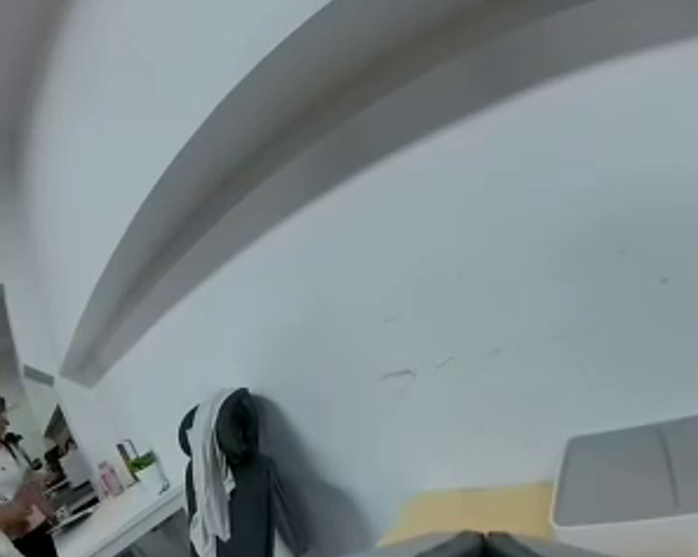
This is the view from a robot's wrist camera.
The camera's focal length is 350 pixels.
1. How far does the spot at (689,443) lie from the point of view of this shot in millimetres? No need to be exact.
Roughly 266 millimeters.
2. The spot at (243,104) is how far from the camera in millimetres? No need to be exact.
Close to 628 millimeters.
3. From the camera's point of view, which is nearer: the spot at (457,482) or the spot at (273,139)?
The spot at (457,482) is closest.
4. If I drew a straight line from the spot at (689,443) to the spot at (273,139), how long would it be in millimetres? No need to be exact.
Best guess: 904 millimeters.
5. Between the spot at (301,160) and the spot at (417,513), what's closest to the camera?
Looks like the spot at (417,513).
